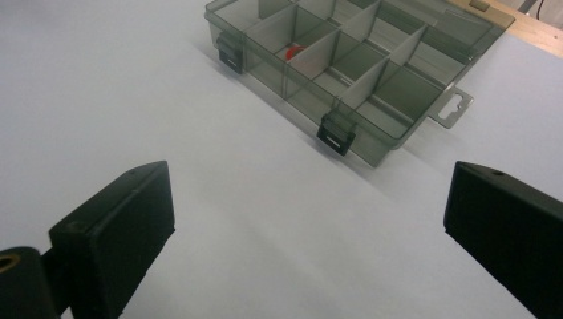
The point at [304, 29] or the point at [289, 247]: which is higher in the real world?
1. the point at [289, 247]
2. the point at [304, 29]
2. the point at [304, 29]
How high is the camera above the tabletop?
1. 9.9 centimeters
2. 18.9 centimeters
2. 18.9 centimeters
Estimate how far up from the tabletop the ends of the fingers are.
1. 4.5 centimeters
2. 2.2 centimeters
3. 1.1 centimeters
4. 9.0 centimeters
4. 9.0 centimeters
